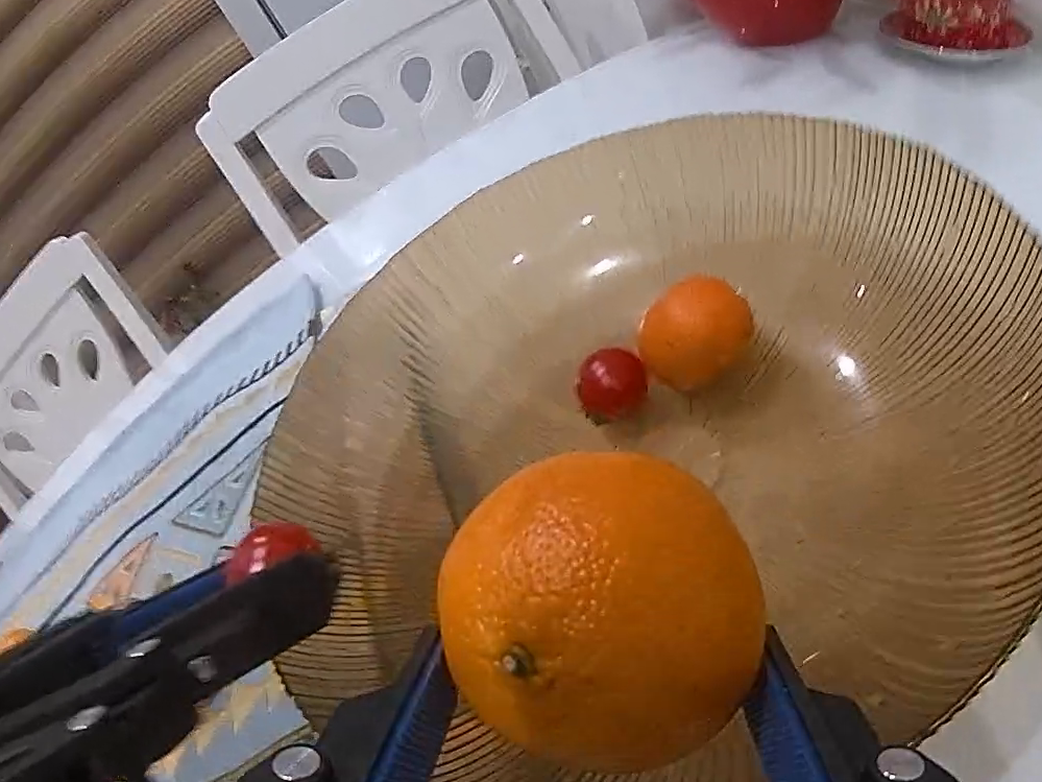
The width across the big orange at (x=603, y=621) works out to five centimetres.
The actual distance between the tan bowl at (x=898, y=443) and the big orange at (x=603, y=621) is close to fifteen centimetres.
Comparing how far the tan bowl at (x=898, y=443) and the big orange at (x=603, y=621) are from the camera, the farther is the tan bowl.
